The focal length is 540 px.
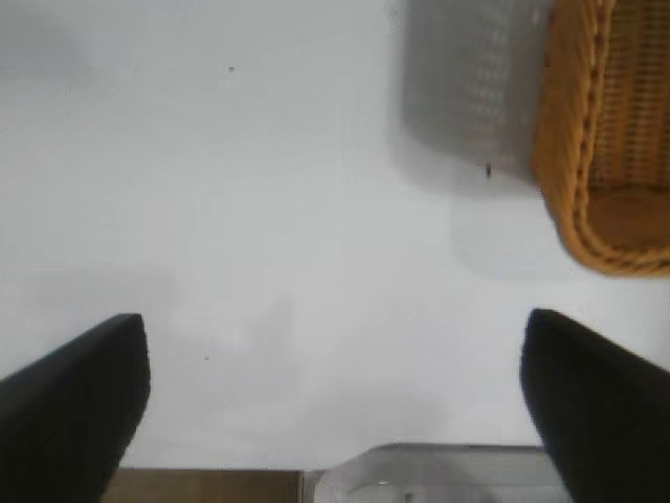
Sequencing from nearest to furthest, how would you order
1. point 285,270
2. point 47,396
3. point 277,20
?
point 47,396
point 277,20
point 285,270

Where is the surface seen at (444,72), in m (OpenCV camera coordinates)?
(0.061, -0.098, 0.323)

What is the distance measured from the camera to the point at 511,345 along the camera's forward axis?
370mm

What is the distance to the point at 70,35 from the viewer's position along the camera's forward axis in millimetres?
298

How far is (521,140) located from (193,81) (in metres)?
0.20

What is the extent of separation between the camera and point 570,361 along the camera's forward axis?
4.07 inches

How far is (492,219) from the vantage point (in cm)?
34.7

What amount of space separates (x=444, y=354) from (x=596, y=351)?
276 millimetres

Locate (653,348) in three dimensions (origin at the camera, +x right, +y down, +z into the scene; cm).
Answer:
(21.9, 7.8, 38.2)

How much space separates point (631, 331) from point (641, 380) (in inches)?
12.98

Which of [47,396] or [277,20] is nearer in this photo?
[47,396]

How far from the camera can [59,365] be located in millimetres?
93

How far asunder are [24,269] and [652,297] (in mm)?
404

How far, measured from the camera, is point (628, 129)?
318mm

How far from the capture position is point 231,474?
0.38 meters

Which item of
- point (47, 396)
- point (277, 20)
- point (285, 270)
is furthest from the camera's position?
point (285, 270)

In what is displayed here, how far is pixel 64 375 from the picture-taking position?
0.296 ft

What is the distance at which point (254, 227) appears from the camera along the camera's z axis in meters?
0.33

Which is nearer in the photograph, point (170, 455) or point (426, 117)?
point (426, 117)

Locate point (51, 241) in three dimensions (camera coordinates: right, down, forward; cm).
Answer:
(-17.2, 0.2, 32.4)

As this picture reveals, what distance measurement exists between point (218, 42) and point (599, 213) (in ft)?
0.79

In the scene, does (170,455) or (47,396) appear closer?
(47,396)

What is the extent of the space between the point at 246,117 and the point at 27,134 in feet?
0.40
